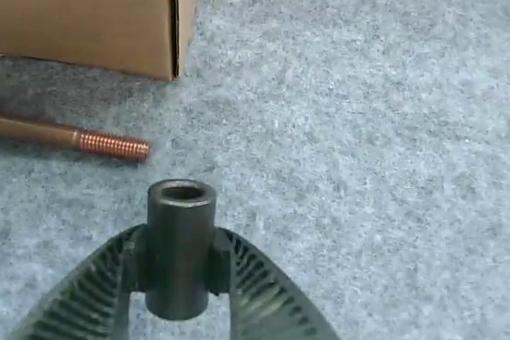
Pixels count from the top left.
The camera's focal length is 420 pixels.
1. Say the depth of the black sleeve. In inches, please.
4.3 inches
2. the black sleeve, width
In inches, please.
0.7 inches
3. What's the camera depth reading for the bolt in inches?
6.4 inches
